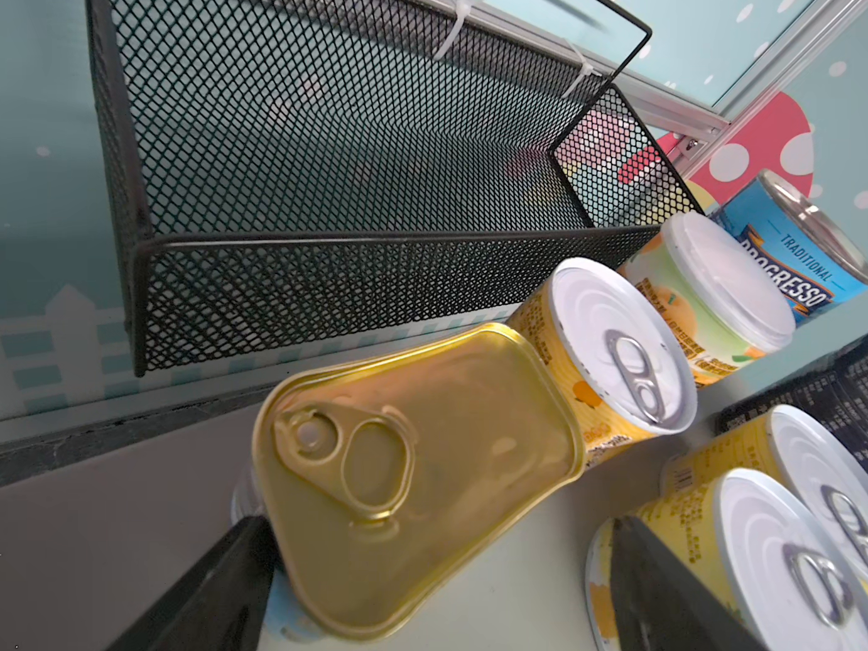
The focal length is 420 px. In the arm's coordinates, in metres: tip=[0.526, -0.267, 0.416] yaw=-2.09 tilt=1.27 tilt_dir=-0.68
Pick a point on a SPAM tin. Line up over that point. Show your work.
SPAM tin: pixel (414, 460)
Where the gripper would land: (425, 549)
Error right in the picture ≈ -0.005 m
Error up in the picture ≈ 0.018 m
Picture right, in the arm's axes = (cos(yaw), sin(yaw)) = (cos(-2.09), sin(-2.09)) = (-0.496, -0.868)
Picture up, in the arm's axes = (-sin(yaw), cos(yaw)) = (0.868, -0.496)
Move = error right · picture right + error up · picture up = -0.005 · (-0.496, -0.868) + 0.018 · (0.868, -0.496) = (0.018, -0.005) m
Goal = tip + move = (0.526, -0.267) + (0.018, -0.005) = (0.544, -0.272) m
Length of the move = √(0.018² + (-0.005)²) = 0.019 m
Lined up before moving (within 0.02 m)? 0.019 < 0.02, so yes
